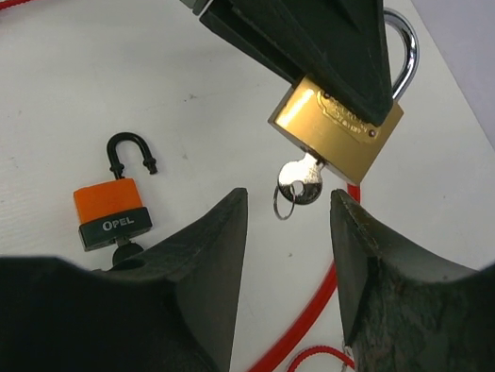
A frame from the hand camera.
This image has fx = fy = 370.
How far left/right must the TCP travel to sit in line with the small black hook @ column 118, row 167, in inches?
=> left 5.2 in
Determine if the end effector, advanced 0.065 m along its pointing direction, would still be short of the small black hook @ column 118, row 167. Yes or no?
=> yes
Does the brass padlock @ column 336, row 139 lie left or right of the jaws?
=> right
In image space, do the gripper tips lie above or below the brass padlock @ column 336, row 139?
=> below
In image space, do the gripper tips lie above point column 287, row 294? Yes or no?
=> yes
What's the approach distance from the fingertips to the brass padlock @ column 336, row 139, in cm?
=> 1.5 cm
